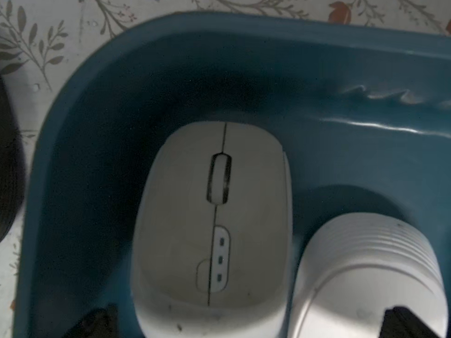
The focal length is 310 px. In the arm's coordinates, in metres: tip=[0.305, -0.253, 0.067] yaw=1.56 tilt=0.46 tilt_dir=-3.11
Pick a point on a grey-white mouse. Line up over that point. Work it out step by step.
Grey-white mouse: at (212, 236)
Going straight down, the gripper lands at: (246, 295)
Gap right in the picture ~ -0.013 m
Gap up in the picture ~ 0.020 m
Picture right, in the arm's axes = (cos(yaw), sin(yaw)) = (cos(1.56), sin(1.56)) = (0.011, 1.000)
Picture up, in the arm's axes = (-sin(yaw), cos(yaw)) = (-1.000, 0.011)
Move = gap right * picture right + gap up * picture up = -0.013 * (0.011, 1.000) + 0.020 * (-1.000, 0.011) = (-0.020, -0.013) m
New position = tip + move = (0.305, -0.253) + (-0.020, -0.013) = (0.285, -0.266) m
Length of the move = sqrt((-0.020)**2 + (-0.013)**2) = 0.024 m
Lined up before moving (within 0.02 m)? 0.024 >= 0.02, so no
